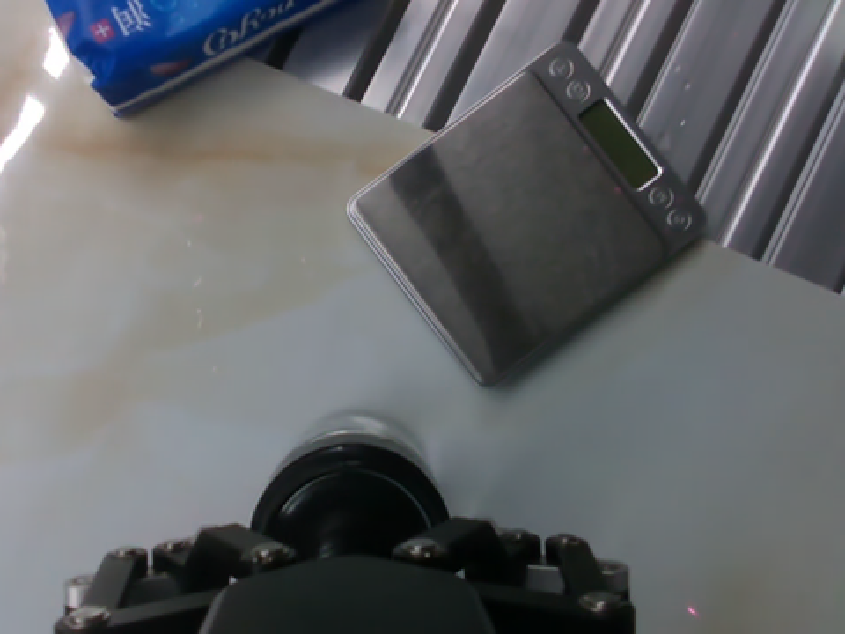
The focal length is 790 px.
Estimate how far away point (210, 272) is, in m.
0.367
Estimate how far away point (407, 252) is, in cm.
35.0
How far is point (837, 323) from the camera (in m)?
0.360
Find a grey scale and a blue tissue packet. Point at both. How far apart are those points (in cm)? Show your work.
Grey scale: at (530, 201), depth ≈ 35.0 cm
Blue tissue packet: at (187, 41), depth ≈ 33.4 cm
Gap in the image plane ≈ 16.1 cm
Depth gap = 35.0 - 33.4 = 1.6 cm
Total distance = sqrt(gap in the image plane^2 + depth gap^2) = sqrt(16.1^2 + 1.6^2) = 16.2 cm
